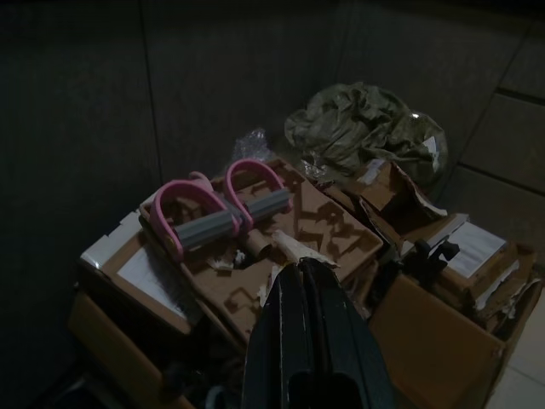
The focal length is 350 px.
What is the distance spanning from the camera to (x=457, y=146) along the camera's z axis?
0.919 m

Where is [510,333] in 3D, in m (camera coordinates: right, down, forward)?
(0.500, 0.279, 0.723)

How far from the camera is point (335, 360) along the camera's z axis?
6.9 centimetres

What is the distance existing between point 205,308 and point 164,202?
16.4 cm

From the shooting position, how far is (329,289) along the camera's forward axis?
0.287 feet

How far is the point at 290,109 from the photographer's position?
0.938m

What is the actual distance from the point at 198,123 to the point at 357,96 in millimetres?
492

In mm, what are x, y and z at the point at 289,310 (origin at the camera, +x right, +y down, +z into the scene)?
(4, 26, 81)

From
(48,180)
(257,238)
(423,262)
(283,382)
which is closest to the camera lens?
(283,382)

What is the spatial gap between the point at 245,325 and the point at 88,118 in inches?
13.16

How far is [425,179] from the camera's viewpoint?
86.9 cm

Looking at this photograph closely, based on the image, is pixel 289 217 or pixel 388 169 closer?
pixel 289 217

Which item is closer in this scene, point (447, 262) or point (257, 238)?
point (257, 238)

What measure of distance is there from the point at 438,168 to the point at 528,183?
23.1 cm

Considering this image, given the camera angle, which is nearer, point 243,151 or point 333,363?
point 333,363

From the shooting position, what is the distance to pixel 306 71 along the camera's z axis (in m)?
0.924

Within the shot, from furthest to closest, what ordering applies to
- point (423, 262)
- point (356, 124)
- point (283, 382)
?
1. point (356, 124)
2. point (423, 262)
3. point (283, 382)

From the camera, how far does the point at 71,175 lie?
1.460ft

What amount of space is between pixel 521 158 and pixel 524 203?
124 millimetres

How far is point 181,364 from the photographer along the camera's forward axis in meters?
0.485

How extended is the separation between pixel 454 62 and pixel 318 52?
339 mm

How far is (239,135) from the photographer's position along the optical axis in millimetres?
768

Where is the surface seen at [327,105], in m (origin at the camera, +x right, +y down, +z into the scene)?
(0.153, -0.261, 0.951)
